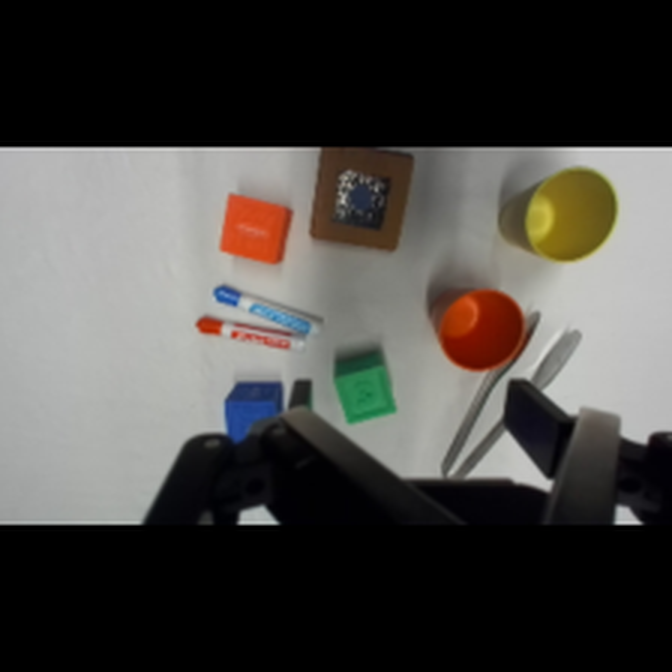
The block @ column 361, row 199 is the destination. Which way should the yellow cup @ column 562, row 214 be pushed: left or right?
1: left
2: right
1

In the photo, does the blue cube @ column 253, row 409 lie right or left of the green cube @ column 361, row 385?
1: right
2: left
2

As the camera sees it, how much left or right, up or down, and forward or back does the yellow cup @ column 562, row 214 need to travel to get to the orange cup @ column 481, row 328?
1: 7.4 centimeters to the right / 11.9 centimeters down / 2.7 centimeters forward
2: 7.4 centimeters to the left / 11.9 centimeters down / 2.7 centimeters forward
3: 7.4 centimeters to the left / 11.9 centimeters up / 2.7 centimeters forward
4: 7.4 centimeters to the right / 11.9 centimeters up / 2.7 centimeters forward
2

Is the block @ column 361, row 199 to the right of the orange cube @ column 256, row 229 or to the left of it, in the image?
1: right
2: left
1

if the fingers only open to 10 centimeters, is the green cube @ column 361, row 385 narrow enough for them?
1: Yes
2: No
1

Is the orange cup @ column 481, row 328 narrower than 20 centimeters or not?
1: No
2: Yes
2

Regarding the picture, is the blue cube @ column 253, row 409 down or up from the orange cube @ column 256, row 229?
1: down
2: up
1

